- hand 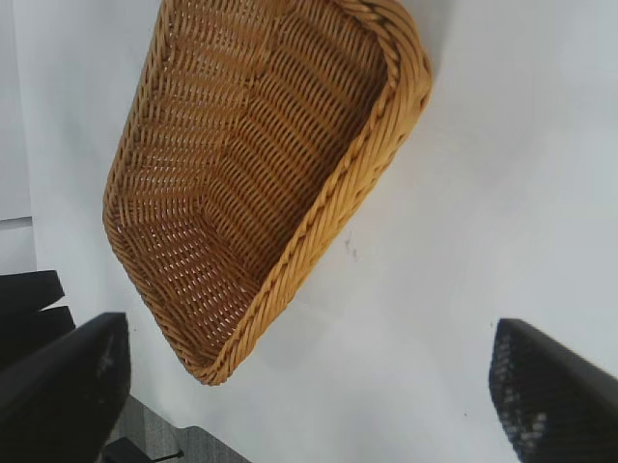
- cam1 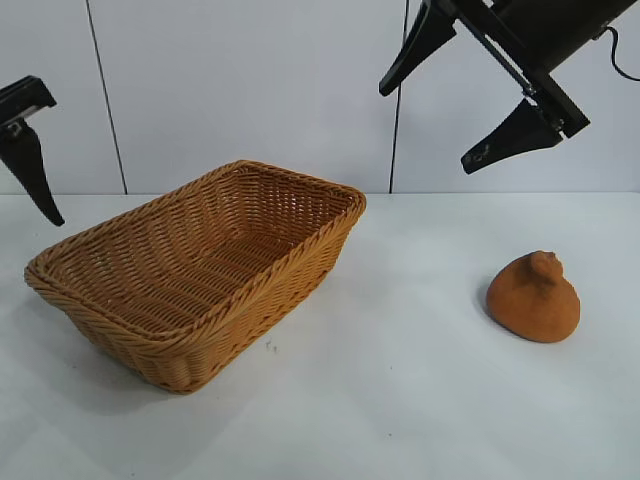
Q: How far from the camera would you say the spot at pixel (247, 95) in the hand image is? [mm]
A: approximately 388 mm
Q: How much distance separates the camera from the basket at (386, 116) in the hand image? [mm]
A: approximately 234 mm
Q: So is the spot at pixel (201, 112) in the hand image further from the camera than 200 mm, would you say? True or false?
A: true
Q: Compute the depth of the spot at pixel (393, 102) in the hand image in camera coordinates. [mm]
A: approximately 233 mm
